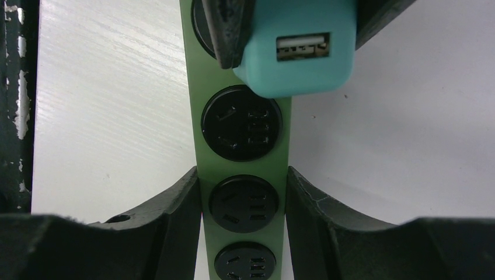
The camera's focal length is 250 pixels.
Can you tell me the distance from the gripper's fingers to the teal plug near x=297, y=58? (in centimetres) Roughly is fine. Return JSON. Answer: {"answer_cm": 10}
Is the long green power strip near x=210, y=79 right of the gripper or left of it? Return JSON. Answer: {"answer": "left"}
